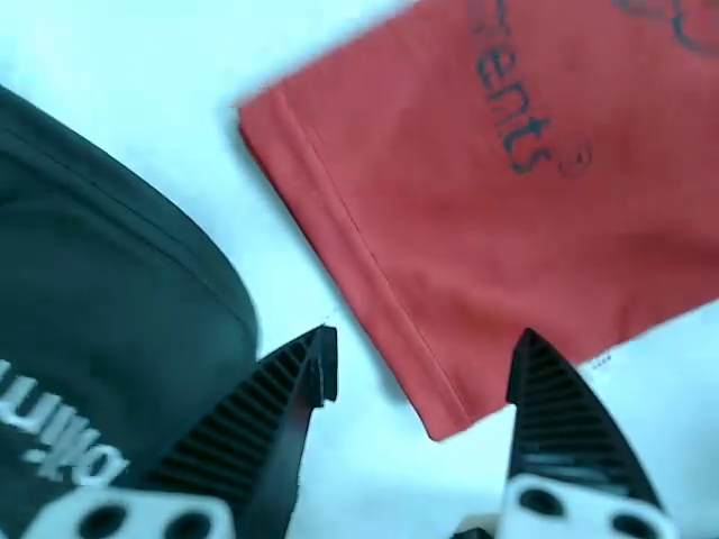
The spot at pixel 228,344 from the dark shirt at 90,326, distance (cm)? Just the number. 4.3
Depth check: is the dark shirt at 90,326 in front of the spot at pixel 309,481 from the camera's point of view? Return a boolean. true
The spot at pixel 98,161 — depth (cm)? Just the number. 15.9
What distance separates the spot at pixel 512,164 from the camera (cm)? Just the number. 17.2
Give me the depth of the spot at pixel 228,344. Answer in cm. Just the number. 17.5
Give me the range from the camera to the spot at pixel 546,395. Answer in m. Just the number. 0.099
